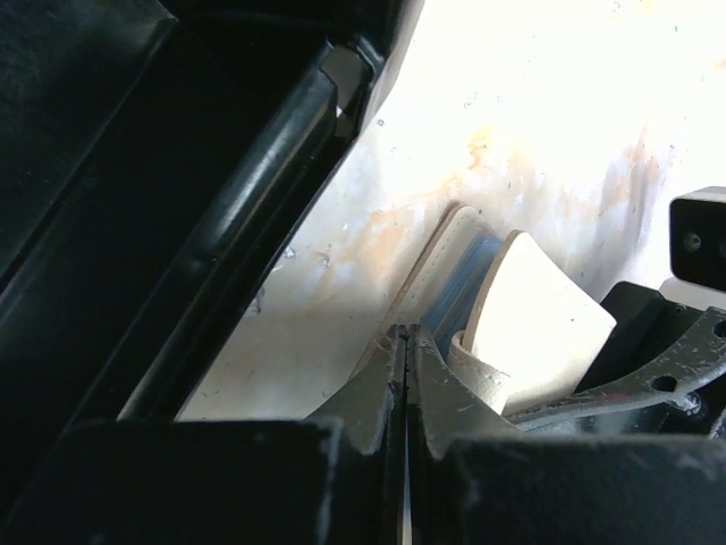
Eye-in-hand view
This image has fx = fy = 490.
Q1. How much distance lies between the surface at (381, 115) and the surface at (571, 34), point to point, in cm? No need to be exact.
A1. 9

Q2. Check: the surface at (77, 243) nearer than 4 cm to camera? Write 1 for yes and 0 for no.
A2. 0

Q3. Can you tell how far the surface at (631, 57) is from the camera, in cm? No need to be exact.
A3. 19

Q4. closer one? the surface at (381, 115) / the surface at (571, 34)
A4. surface at (381, 115)

